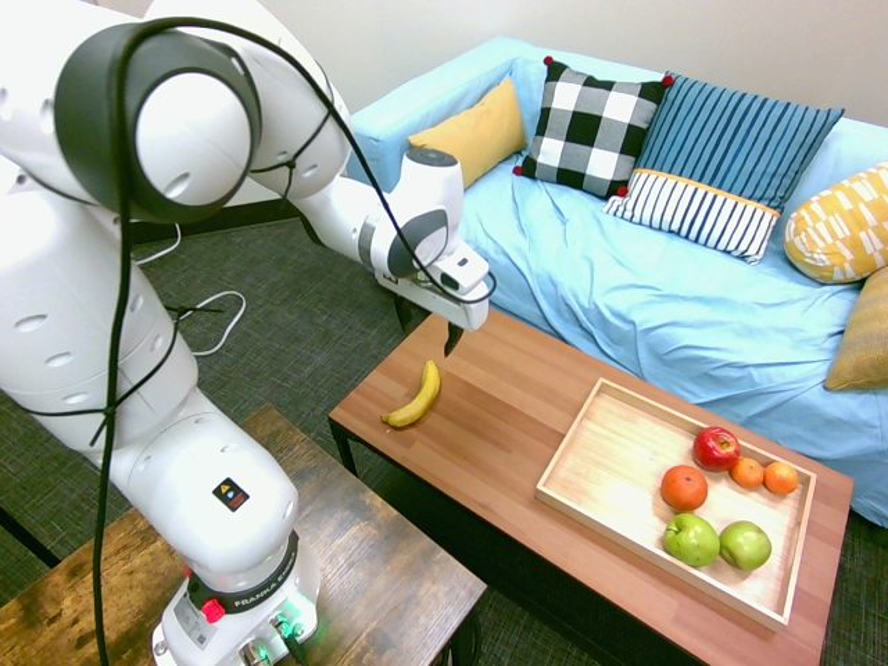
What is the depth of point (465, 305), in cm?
82.6
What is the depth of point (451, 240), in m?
0.790
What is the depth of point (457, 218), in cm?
76.8
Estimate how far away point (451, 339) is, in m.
0.909
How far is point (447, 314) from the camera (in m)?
0.867
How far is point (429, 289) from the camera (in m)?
0.864
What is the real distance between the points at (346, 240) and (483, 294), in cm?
22.7
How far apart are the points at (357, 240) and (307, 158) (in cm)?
23.1
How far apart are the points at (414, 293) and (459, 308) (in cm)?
9.0
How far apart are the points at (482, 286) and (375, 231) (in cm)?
20.7
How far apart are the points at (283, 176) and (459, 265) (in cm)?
35.4
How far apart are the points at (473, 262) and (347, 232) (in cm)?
20.1
